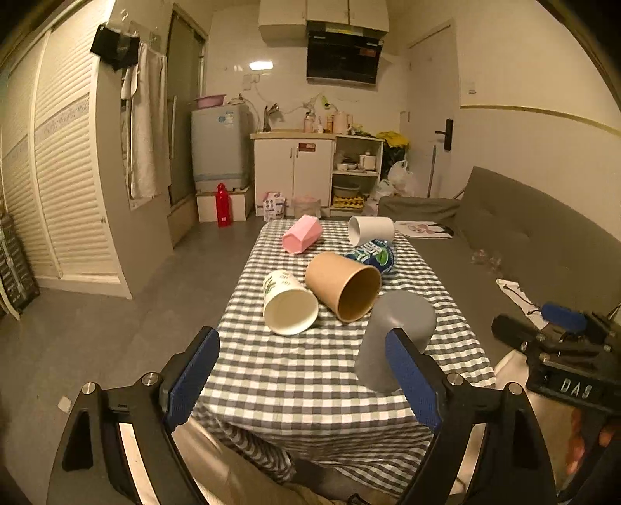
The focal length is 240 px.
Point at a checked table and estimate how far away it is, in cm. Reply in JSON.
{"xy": [311, 373], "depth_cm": 25.2}
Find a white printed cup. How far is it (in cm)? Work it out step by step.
Pixel: (287, 303)
Edge pixels: (263, 303), (317, 302)
Size in pixels = √((317 - 263)² + (303 - 302)²) = 54 px
Real size ≈ 6.8 cm
Depth = focal length · real size / size in pixels = 240 · 6.8 / 54 = 30.2 cm
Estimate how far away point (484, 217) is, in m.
0.957
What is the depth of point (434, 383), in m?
0.067
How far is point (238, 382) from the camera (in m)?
0.237
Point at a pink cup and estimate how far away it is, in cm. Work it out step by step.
Pixel: (302, 234)
Edge pixels: (292, 225), (312, 244)
Size in pixels = √((312 - 292)² + (244 - 225)²) = 28 px
Real size ≈ 5.9 cm
Depth = focal length · real size / size in pixels = 240 · 5.9 / 28 = 50.6 cm
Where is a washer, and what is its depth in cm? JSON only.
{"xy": [219, 152], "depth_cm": 177.8}
